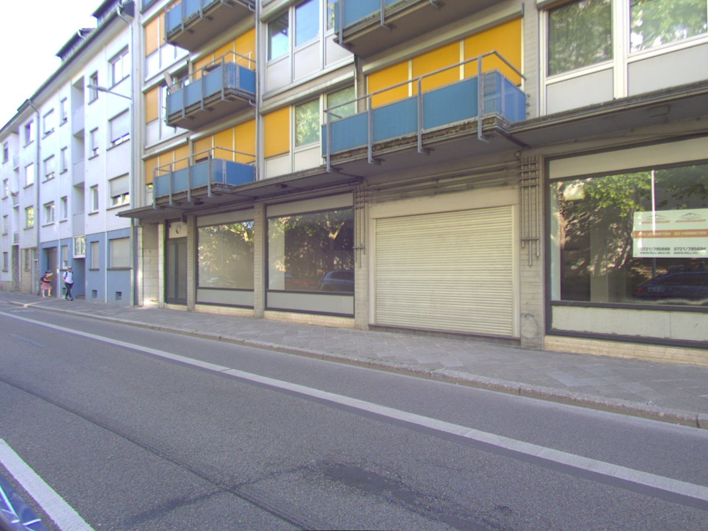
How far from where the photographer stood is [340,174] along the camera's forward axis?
33.1 feet

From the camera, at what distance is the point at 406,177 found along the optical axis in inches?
383

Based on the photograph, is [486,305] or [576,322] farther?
[486,305]

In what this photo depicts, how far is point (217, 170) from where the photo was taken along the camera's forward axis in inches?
480

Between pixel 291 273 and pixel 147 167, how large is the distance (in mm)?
7352

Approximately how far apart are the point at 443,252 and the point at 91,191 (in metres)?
20.6

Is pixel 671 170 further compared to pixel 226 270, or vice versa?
pixel 226 270

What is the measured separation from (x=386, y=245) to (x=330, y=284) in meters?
11.0

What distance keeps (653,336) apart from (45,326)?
50.4 feet

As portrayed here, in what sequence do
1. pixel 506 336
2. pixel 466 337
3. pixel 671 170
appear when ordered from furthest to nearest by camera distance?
1. pixel 466 337
2. pixel 506 336
3. pixel 671 170

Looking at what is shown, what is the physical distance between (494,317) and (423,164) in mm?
3348

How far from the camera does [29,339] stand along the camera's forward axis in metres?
10.6

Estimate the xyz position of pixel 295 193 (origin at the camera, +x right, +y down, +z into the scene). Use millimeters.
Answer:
(-1580, -1884, 11868)

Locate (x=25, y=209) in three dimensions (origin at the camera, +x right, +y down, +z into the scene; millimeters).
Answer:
(-23326, -3858, 30899)

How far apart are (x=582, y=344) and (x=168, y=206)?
1261 centimetres

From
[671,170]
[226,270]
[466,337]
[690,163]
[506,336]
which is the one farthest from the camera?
[226,270]

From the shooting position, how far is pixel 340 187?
10.9 meters

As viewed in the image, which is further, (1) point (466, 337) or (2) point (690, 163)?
(1) point (466, 337)

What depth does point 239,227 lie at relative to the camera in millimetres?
15568

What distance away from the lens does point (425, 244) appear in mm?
9552

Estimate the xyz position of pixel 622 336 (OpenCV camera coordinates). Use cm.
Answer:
(430, 111, 716)

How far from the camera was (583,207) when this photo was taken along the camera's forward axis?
480 inches

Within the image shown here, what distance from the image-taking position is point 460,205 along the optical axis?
8.98 meters
